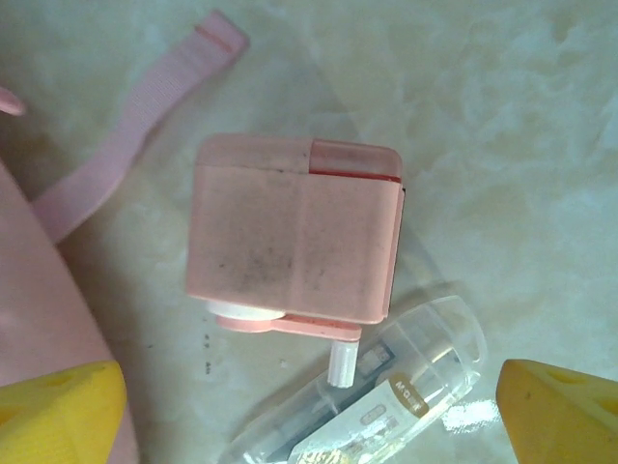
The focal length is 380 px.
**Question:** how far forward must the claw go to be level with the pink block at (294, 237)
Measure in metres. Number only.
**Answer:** 0.049

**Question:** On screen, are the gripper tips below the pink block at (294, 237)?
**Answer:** yes

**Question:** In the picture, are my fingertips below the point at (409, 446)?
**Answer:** no

